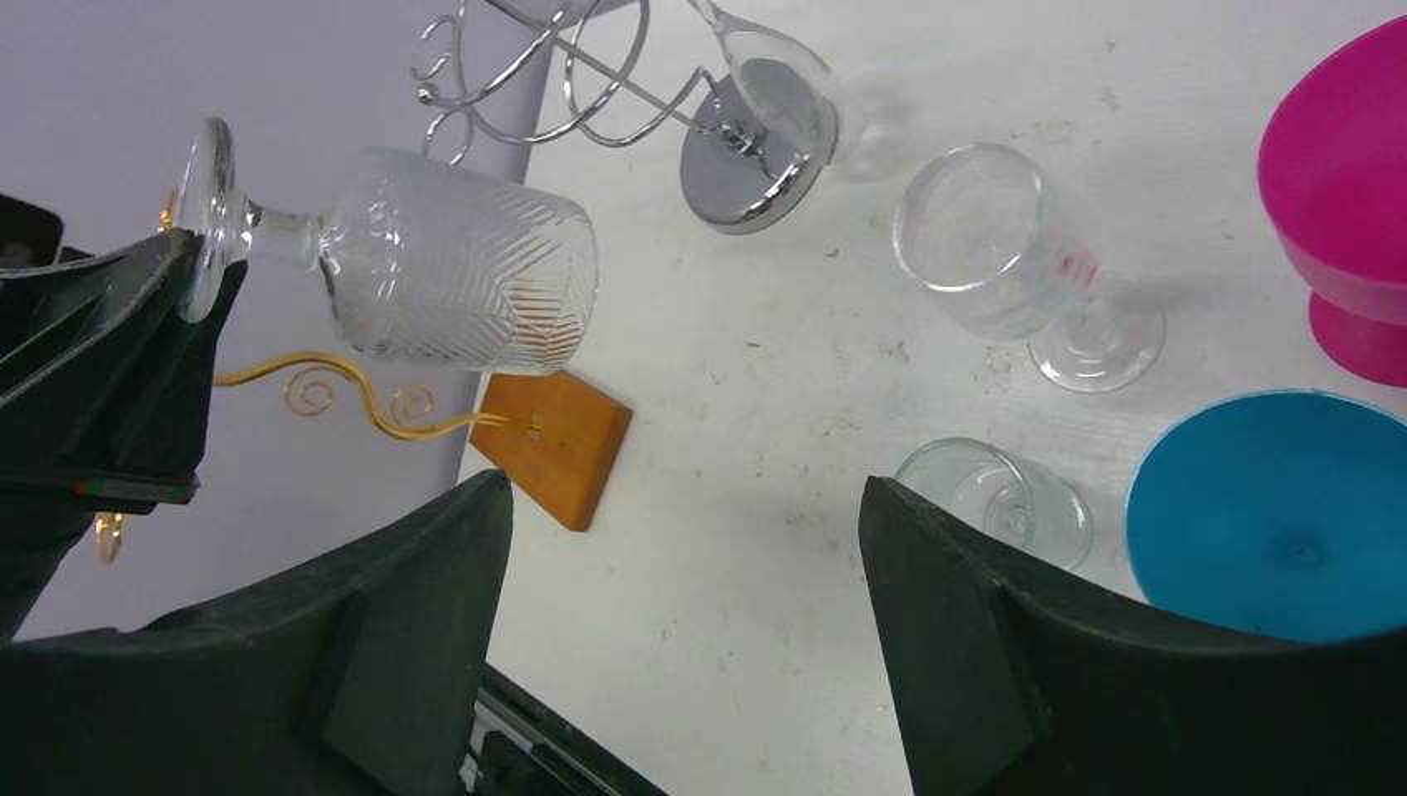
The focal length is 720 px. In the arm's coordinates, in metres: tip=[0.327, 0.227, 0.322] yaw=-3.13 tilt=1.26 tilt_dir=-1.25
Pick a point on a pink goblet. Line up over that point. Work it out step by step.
Pink goblet: at (1331, 169)
Going straight down, the gripper lands at: (1108, 548)
Gap right in the image ≈ 0.114 m
Gap up in the image ≈ 0.104 m
Image right, in the arm's axes = (cos(yaw), sin(yaw)) = (cos(-3.13), sin(-3.13)) = (-1.000, -0.012)
Image up, in the arm's axes = (-sin(yaw), cos(yaw)) = (0.012, -1.000)
Move = gap right × image right + gap up × image up = 0.114 × (-1.000, -0.012) + 0.104 × (0.012, -1.000) = (-0.113, -0.105) m
Target = tip + move = (0.327, 0.227) + (-0.113, -0.105) = (0.214, 0.122) m
Distance to move = √((-0.113)² + (-0.105)²) = 0.154 m
Lined up already (within 0.02 m)? 0.154 ≥ 0.02, so no
